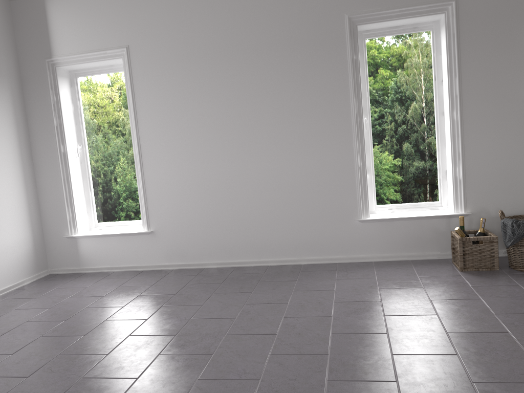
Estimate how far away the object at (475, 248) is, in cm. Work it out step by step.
Edge pixels: (451, 250), (494, 250)
Real span ≈ 32.8 cm
Span in the image = 494 − 451 = 43 px
Focal length ≈ 450 px
Depth = focal length × real span ÷ span in the image = 450 × 32.8 ÷ 43 = 343.3 cm
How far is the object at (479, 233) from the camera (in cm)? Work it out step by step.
Edge pixels: (485, 218), (476, 244)
Real span ≈ 21.9 cm
Span in the image = √((485 − 476)² + (244 − 218)²) = 28 px
Depth = focal length × real span ÷ span in the image = 450 × 21.9 ÷ 28 = 352.0 cm
